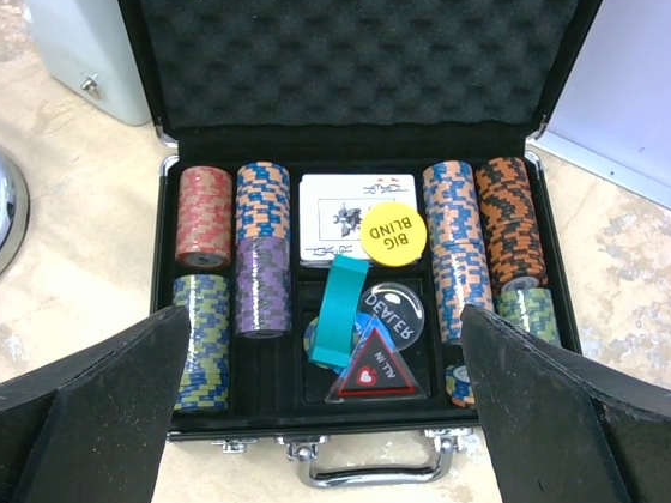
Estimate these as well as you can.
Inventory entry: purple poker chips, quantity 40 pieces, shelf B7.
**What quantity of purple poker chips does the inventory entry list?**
The entry lists 40 pieces of purple poker chips.

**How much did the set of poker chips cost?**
The photo doesn't show a price, so I can't tell what the chips cost.

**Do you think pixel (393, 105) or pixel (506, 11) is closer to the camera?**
pixel (506, 11)

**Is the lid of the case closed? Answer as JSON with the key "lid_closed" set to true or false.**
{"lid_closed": false}

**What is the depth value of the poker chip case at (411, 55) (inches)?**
13.1in

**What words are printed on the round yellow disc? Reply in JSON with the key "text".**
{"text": "BIG BLIND"}

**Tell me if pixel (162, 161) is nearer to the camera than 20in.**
yes

